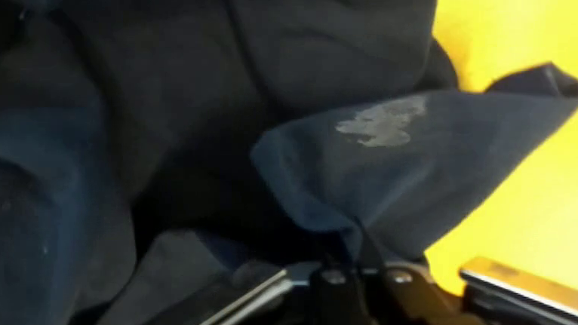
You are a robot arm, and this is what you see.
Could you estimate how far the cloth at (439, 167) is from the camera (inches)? The cloth at (439, 167) sits about 6.5 inches away.
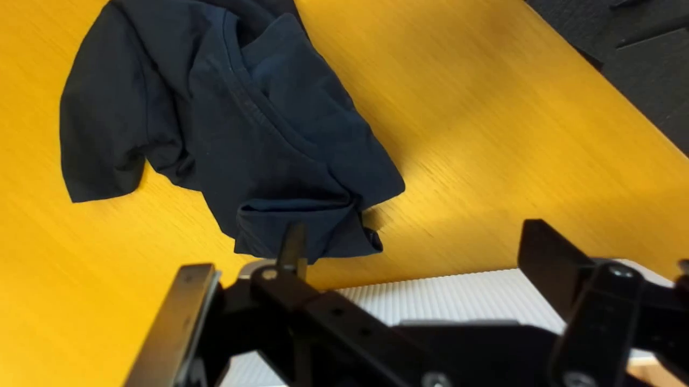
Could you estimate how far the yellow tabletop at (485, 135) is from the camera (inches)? The yellow tabletop at (485, 135) sits about 14.5 inches away.
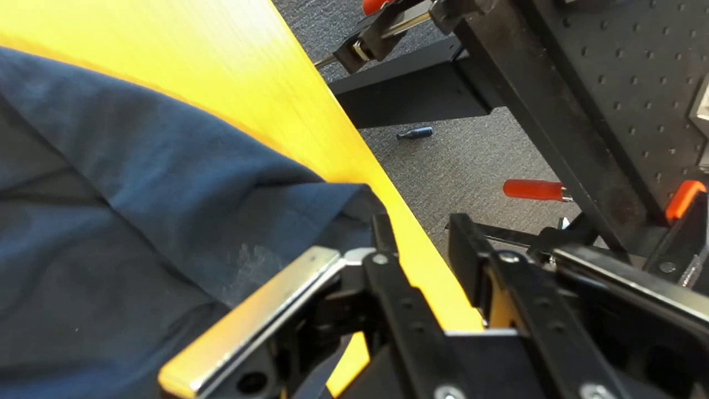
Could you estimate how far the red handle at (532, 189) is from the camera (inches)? The red handle at (532, 189) sits about 19.3 inches away.
